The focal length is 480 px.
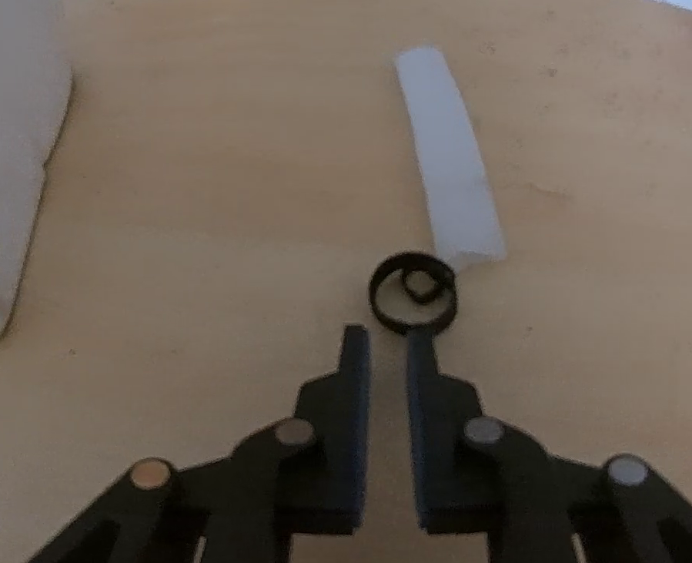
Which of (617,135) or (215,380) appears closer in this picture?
(215,380)

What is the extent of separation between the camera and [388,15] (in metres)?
0.22

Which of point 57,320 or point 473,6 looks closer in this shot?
point 57,320

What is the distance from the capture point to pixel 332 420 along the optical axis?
8.9 cm

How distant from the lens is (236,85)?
202 millimetres

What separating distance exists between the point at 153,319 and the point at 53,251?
0.06 metres

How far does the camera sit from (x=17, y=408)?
0.444 ft

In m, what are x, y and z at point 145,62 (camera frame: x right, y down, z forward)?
(-0.113, -0.116, 0.223)

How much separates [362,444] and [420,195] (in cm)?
10.1

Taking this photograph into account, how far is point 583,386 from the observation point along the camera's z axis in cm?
12.5

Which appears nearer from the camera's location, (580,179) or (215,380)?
(215,380)

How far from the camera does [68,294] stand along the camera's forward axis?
15.6 cm

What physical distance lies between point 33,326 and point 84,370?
0.03m

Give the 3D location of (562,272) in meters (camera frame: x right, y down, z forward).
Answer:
(0.070, -0.002, 0.143)

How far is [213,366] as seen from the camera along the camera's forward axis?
139 mm

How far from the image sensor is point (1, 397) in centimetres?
13.7

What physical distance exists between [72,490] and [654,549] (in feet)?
0.50

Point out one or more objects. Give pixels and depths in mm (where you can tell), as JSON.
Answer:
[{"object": "small black coiled strap ring", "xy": [412, 293]}, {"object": "round wooden table", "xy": [655, 312], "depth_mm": 132}, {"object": "long white foam strip", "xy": [447, 158], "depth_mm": 164}]
